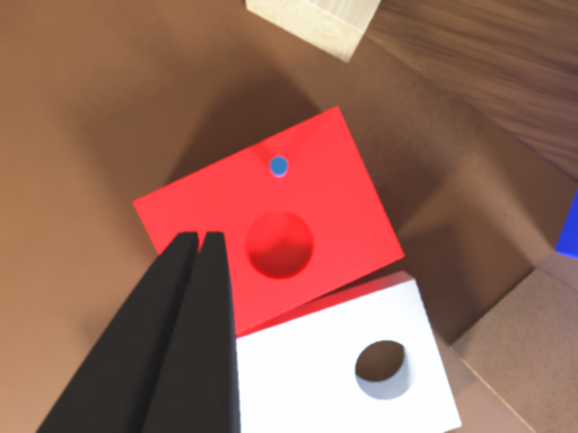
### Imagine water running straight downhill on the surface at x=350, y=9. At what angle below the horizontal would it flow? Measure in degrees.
0

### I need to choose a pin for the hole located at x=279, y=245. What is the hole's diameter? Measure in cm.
3.4

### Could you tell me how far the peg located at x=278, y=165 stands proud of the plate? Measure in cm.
2.5

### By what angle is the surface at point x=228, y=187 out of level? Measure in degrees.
0

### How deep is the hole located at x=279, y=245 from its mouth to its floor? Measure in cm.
1.0

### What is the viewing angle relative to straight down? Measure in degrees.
4

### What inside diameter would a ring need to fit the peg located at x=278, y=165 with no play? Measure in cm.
0.8

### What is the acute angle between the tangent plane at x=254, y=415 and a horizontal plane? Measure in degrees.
0

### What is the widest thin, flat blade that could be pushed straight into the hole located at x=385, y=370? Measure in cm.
3.5

